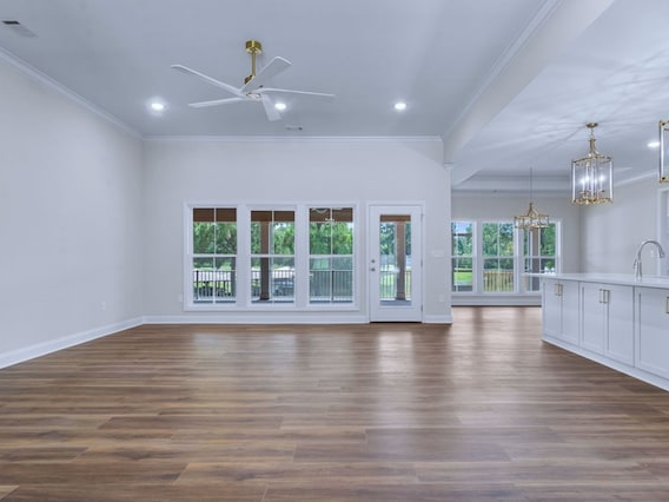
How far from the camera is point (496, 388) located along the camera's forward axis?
3316 millimetres

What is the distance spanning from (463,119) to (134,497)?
549cm

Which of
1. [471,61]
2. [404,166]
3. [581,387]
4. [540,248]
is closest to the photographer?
[581,387]

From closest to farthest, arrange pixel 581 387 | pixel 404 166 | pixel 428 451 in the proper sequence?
pixel 428 451 → pixel 581 387 → pixel 404 166

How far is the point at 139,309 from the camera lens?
6.68m

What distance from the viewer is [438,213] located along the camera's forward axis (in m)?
6.69

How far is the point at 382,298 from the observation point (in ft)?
22.2

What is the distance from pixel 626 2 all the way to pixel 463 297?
8.20m

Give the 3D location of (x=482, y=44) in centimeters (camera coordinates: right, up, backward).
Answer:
(140, 196, -373)

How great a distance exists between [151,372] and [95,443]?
153cm

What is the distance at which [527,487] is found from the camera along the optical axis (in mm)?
1886

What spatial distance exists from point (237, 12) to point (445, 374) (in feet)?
12.0

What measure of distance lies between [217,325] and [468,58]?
523cm

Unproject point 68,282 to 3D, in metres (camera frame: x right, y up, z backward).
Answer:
(-3.29, -0.39, -5.08)

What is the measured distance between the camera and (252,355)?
14.8 ft

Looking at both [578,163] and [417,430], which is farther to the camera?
[578,163]

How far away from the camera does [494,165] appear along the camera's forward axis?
757 centimetres

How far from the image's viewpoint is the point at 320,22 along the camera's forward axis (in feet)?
11.4

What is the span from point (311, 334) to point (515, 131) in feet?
12.8

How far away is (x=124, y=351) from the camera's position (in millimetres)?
4800

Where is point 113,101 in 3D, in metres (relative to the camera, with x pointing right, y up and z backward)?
(-2.90, 1.96, -5.37)

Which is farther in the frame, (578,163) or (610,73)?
(578,163)

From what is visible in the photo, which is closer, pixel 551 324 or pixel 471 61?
pixel 471 61
